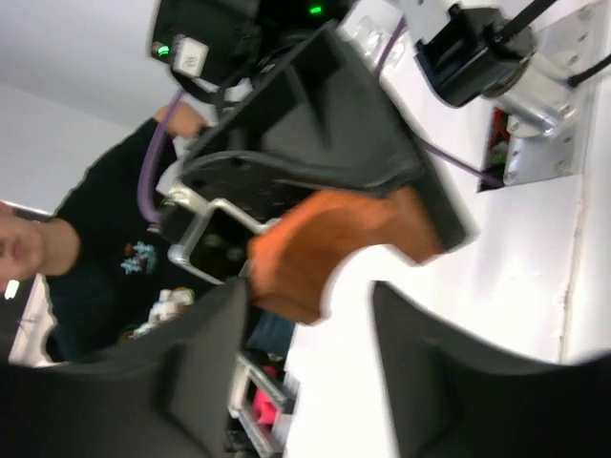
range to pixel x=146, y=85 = 222.1 centimeters.
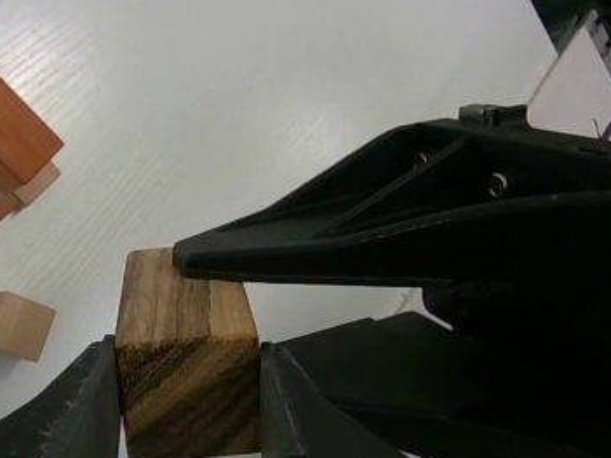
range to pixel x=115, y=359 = 13.2 centimeters.
